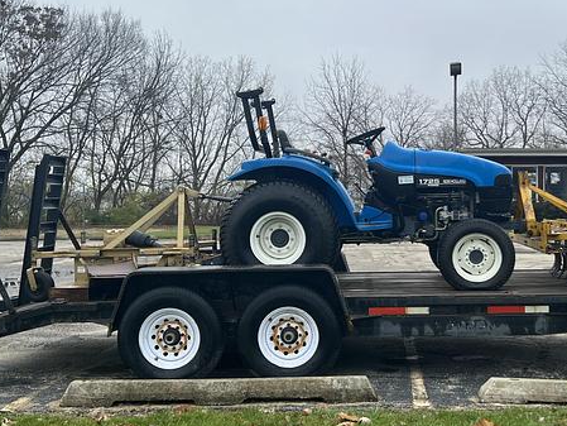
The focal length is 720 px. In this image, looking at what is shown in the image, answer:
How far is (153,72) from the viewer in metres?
44.2

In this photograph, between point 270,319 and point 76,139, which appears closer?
point 270,319

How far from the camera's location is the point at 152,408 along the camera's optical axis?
533 centimetres

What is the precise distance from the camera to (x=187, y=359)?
20.2ft

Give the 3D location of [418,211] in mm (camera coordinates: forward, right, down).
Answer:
(6883, 1308, -12)

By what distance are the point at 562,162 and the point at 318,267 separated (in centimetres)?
2965

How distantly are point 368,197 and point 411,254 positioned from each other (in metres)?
12.9

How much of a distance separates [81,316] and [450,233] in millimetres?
3369

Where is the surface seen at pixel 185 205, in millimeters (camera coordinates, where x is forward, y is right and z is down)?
(7020, -943, -74)

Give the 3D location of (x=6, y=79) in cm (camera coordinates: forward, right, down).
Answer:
(4124, -1532, -745)

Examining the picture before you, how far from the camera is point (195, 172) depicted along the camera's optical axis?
4477 centimetres

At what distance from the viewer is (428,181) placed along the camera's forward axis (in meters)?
6.75

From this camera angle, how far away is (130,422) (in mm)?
4779

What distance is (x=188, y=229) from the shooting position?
25.8ft

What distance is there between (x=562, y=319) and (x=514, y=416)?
173 cm

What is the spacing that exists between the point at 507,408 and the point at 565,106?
2055 inches

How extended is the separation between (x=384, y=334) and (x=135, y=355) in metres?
2.11

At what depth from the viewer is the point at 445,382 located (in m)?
6.14

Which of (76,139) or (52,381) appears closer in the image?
(52,381)

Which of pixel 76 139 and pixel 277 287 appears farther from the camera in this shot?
pixel 76 139

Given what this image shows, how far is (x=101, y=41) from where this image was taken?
42.7 metres
